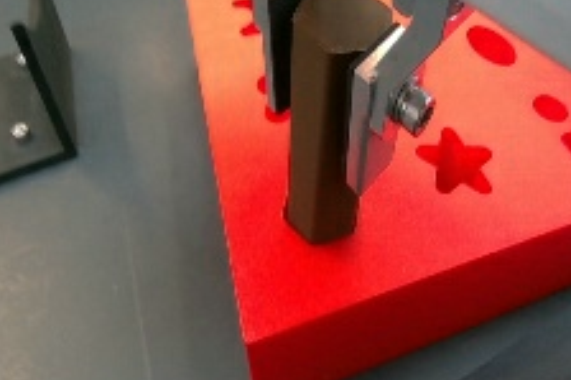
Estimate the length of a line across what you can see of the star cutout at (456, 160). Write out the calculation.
Physical size ≈ 3.1 cm
Edges: (424, 160), (488, 160)
Apparent size = 488 - 424 = 64 px
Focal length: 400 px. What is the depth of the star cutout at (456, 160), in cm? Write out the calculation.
Distance from the camera = focal length · physical size / apparent size = 400 · 3.1 / 64 = 19.4 cm
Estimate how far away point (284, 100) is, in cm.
15.1
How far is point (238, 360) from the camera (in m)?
0.195
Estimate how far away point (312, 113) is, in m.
0.131
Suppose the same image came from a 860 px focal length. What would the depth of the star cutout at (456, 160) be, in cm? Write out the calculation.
Distance from the camera = focal length · physical size / apparent size = 860 · 3.1 / 64 = 41.7 cm
